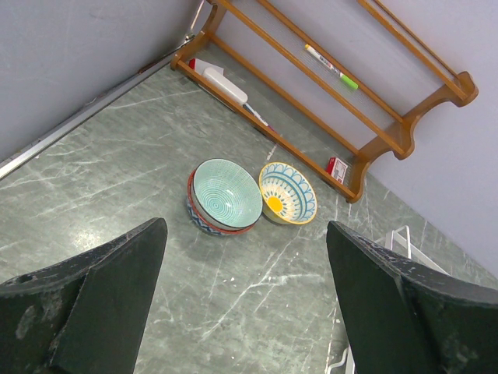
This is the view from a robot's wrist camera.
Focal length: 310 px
Projected onto the approach axis, the distance from the fingertips to the yellow-and-blue patterned ceramic bowl at pixel [289, 196] comes to 28.0 cm.
The gap from the gripper tips to the pale teal round ceramic bowl at pixel [227, 192] is around 31.5 cm.
Measured against the claw, the yellow-and-blue patterned ceramic bowl at pixel [289, 196] lies right.
